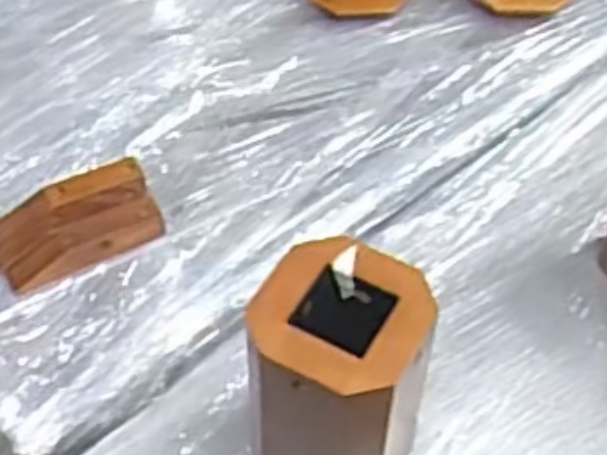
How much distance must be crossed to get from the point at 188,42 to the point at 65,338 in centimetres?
35.5

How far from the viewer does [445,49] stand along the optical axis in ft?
3.318

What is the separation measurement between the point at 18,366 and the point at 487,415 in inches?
13.45

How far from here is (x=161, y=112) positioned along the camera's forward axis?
0.939m

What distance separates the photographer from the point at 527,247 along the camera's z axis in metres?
0.862

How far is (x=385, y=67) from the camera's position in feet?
3.249

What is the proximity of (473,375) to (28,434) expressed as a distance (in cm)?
32.5

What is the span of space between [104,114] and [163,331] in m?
0.246

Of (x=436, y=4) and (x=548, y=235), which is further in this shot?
(x=436, y=4)

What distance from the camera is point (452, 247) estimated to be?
858mm

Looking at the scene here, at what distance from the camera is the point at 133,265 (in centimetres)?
81.5

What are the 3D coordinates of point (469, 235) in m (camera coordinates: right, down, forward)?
(0.139, 0.006, 0.868)

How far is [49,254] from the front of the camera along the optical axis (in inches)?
31.93

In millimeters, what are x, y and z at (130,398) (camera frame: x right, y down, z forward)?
(-126, 124, 756)

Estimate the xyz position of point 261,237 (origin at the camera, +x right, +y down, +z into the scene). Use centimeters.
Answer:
(-3.4, 0.8, 84.3)

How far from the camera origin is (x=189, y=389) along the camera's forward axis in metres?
0.765

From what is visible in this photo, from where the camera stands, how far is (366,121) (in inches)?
37.08

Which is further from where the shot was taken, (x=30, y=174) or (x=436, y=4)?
(x=436, y=4)

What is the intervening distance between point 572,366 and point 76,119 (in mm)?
477

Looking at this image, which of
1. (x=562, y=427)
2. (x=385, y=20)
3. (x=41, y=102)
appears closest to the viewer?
(x=562, y=427)

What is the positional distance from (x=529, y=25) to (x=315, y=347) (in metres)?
0.566

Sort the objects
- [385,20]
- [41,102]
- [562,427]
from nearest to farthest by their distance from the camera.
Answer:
[562,427] → [41,102] → [385,20]

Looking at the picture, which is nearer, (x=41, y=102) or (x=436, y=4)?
(x=41, y=102)
